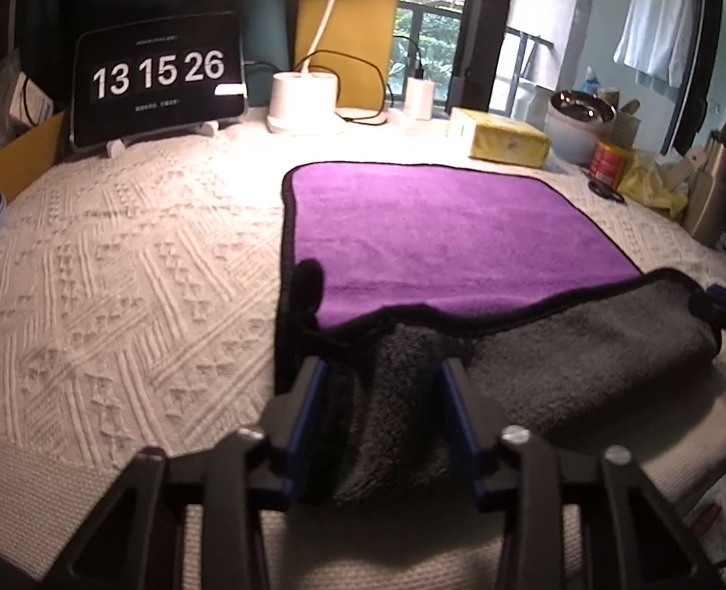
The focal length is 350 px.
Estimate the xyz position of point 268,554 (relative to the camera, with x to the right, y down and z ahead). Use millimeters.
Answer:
(-32, 86, 89)

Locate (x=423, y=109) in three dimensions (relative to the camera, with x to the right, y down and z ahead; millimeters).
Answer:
(84, -261, 437)

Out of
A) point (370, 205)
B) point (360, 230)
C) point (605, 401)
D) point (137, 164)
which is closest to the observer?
point (605, 401)

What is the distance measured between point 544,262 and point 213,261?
22.7 cm

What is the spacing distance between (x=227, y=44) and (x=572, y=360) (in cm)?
53.1

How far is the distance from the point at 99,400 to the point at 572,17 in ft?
8.77

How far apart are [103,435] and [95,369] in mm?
37

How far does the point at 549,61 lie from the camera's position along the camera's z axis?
1728 mm

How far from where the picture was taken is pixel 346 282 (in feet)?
0.63

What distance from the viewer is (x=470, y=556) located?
0.304 feet

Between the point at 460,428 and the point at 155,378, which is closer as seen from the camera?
the point at 460,428

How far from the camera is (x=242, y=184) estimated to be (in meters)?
0.28

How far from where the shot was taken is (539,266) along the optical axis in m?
0.23

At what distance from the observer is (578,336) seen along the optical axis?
148mm

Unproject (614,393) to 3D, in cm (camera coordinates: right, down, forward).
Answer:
(11.1, 4.5, 12.1)

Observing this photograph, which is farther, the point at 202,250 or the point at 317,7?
the point at 317,7

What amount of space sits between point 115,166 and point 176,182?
0.12 metres

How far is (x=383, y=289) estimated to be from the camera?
7.55 inches

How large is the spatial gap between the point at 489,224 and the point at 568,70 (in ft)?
7.79

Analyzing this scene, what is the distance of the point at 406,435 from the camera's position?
0.348 ft

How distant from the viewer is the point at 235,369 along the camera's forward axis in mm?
146

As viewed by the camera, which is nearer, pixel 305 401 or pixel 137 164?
pixel 305 401

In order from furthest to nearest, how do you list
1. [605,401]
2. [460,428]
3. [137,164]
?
[137,164]
[605,401]
[460,428]
